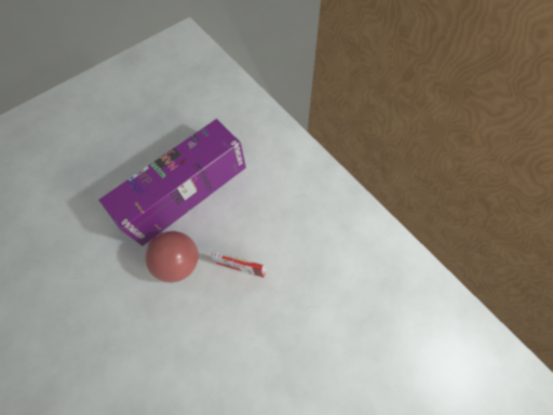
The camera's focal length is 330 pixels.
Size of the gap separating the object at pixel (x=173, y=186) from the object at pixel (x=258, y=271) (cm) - 7.4 cm
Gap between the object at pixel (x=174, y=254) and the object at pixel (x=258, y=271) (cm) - 1.7 cm
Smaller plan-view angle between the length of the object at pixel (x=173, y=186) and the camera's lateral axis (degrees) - 42 degrees
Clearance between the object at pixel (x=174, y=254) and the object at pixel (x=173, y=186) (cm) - 1.8 cm
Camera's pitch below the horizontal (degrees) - 66 degrees
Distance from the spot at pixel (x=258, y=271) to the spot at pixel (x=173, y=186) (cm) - 13.2 cm
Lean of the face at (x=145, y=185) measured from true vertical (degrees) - 90 degrees
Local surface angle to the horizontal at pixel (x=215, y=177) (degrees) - 90 degrees
